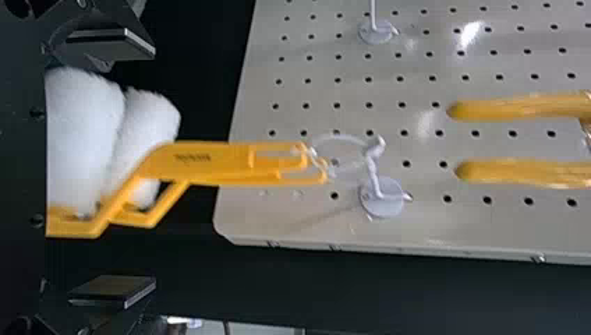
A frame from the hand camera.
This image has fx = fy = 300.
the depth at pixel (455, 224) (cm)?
22.7 cm

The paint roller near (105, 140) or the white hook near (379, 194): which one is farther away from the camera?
The white hook

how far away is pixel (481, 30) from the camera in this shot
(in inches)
11.7 in

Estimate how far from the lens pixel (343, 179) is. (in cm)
25.1 cm

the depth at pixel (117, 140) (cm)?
18.1 cm

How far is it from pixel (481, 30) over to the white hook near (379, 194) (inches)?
8.2 in

